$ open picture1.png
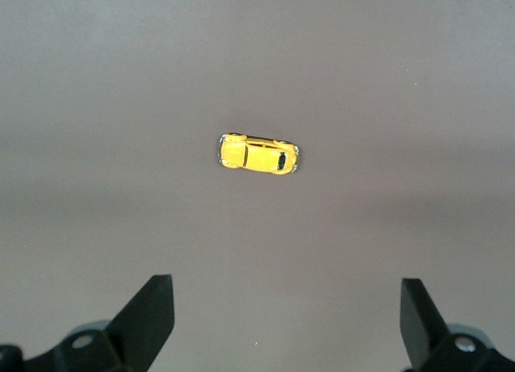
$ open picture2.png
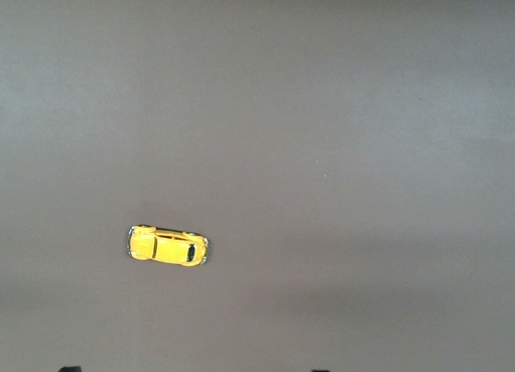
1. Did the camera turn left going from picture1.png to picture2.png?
No.
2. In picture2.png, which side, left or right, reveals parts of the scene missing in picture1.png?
Right.
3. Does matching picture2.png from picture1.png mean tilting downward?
No.
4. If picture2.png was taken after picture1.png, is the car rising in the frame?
No.
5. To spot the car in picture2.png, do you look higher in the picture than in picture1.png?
No.
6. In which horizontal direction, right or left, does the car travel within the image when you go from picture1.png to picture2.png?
Left.
